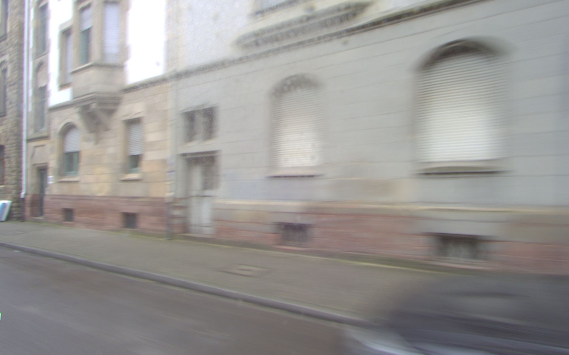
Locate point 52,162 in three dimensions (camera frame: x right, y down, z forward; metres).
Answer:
(-9.71, -0.60, 13.70)

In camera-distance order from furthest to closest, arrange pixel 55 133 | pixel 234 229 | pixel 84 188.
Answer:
pixel 55 133 > pixel 84 188 > pixel 234 229

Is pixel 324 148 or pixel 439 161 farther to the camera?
pixel 324 148

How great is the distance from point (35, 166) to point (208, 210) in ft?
35.2

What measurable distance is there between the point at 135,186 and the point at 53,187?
5647mm

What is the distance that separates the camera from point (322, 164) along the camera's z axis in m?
7.04

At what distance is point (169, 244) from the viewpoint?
876 cm

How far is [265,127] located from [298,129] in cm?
84

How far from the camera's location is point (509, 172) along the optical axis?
523 cm

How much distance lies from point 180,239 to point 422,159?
6.73m

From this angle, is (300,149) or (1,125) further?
(1,125)

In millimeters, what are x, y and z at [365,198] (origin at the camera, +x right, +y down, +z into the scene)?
(1625, 416, 6493)

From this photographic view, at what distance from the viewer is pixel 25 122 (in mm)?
15260

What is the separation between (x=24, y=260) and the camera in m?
7.53

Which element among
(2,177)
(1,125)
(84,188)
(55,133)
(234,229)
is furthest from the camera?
(2,177)

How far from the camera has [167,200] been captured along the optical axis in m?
9.73

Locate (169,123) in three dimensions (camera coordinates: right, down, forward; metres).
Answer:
(-3.44, -1.56, 9.79)

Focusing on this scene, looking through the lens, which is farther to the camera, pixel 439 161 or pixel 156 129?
pixel 156 129

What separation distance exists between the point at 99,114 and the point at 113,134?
747 millimetres

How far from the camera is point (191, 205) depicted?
9604 millimetres

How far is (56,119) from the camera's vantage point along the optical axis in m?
13.7

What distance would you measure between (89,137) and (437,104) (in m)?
11.8

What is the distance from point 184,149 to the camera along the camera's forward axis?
9373mm
